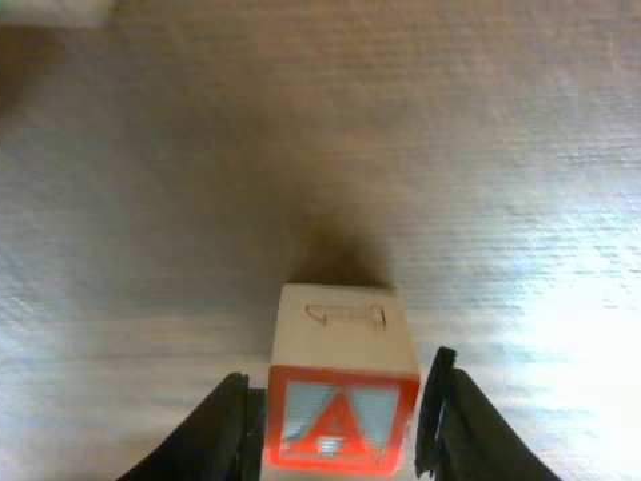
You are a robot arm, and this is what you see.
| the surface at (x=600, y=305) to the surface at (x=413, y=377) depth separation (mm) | 33 |
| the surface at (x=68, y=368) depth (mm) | 126 |
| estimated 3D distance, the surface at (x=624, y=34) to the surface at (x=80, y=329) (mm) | 147 |
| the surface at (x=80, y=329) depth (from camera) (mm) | 119 |
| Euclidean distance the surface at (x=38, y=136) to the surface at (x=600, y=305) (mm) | 143 |
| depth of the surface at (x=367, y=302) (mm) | 101 |
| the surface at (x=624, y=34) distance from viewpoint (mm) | 86 |
